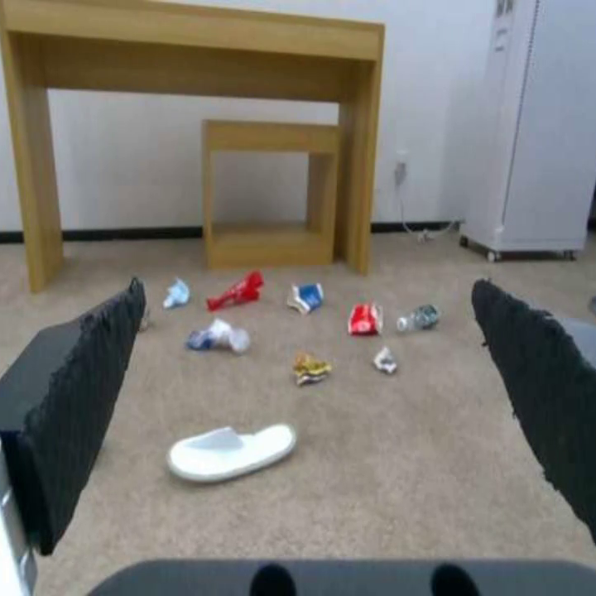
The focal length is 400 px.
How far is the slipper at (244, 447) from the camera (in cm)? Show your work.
Actual size ≈ 25.2 cm
Endpoints: (171, 469), (295, 433)
Apparent size = √((295 - 171)² + (469 - 433)²) = 129 px
Depth = focal length × actual size / apparent size = 400 × 25.2 / 129 = 78.1 cm
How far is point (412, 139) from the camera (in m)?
2.346
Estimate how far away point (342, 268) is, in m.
1.819
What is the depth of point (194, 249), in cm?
200.8
